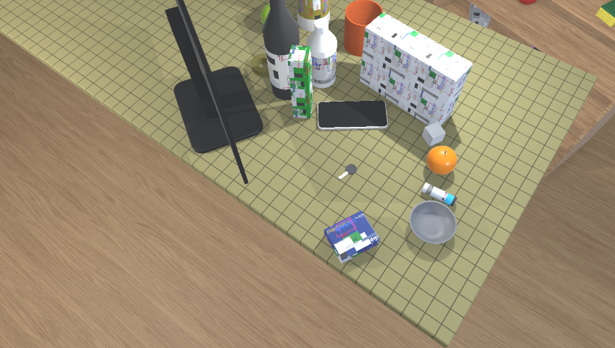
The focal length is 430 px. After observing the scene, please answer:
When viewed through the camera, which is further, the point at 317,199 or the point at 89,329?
the point at 89,329

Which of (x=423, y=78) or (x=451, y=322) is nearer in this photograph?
(x=451, y=322)

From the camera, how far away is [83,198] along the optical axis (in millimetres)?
1854

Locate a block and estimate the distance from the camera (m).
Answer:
[433,133], 0.936 m

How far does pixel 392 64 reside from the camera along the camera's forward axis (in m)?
0.926

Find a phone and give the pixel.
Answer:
(352, 114)

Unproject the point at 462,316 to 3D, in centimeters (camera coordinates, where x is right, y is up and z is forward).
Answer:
(28.2, -26.0, 78.4)

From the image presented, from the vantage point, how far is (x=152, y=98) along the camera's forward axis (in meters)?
1.051

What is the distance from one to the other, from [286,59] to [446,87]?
33.5 cm

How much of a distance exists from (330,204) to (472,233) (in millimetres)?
290

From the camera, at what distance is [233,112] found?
1.011 m

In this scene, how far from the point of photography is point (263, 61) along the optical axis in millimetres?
1090

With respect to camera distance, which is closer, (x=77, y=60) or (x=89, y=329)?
(x=77, y=60)

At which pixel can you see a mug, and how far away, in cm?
(360, 16), 108.9 cm

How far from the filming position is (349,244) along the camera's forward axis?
2.709 feet

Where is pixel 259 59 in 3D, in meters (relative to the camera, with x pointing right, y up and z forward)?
(-0.121, 0.286, 1.078)

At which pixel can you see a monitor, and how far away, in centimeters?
(229, 88), 104.5 centimeters

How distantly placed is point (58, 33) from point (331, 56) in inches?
30.22

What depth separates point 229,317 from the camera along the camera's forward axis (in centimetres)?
159.5

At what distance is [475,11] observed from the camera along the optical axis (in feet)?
5.611

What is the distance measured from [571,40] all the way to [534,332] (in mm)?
1033
